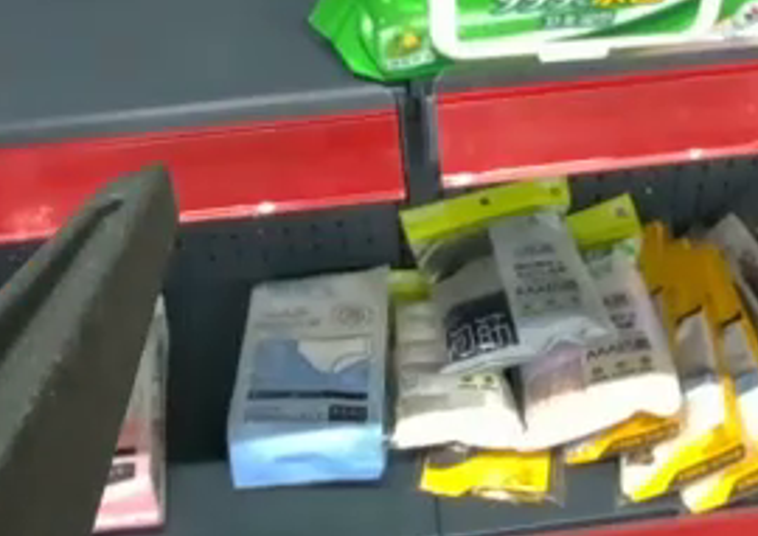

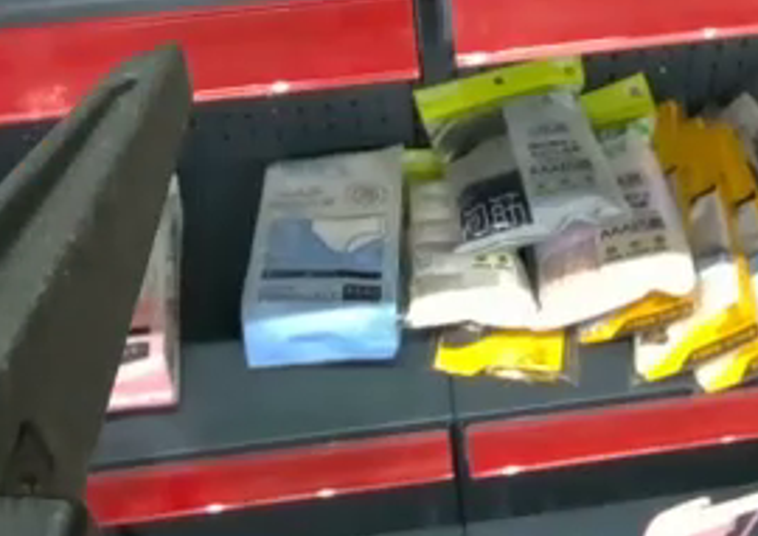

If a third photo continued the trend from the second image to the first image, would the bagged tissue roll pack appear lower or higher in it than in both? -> lower
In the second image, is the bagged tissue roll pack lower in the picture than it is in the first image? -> no
